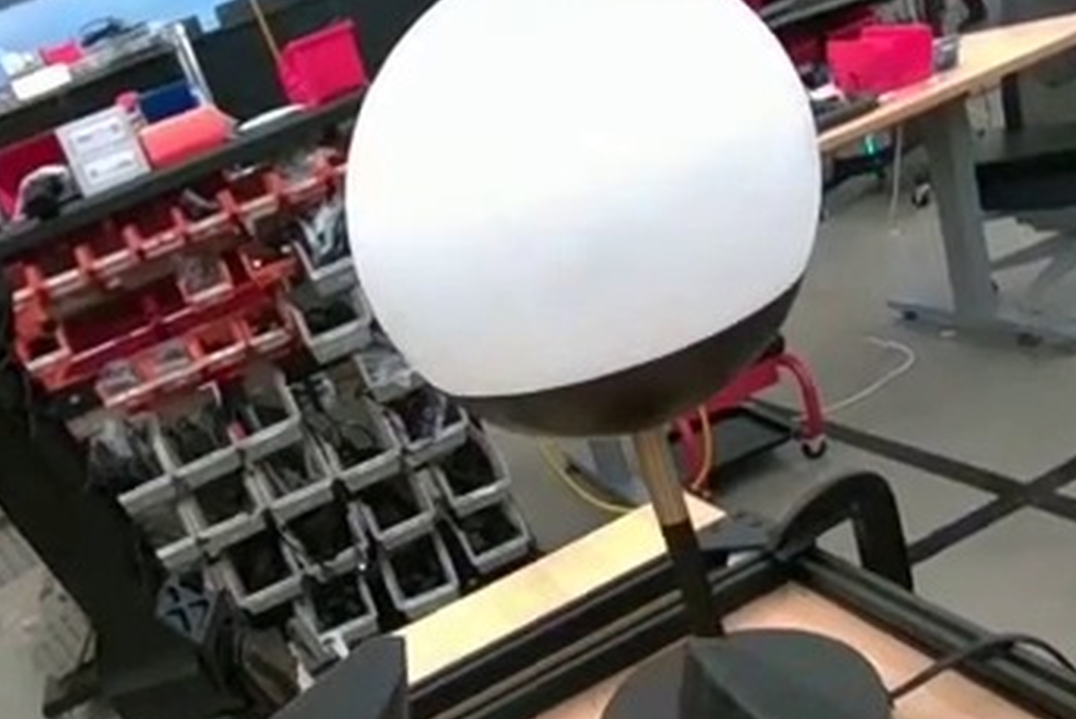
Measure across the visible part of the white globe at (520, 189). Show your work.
Actual span ≈ 18.5 cm
Edges: (349, 189), (820, 189)
Span in the image = 820 − 349 = 471 px
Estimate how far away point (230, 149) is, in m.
2.016
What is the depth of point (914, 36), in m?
2.430
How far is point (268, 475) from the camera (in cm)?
221.4
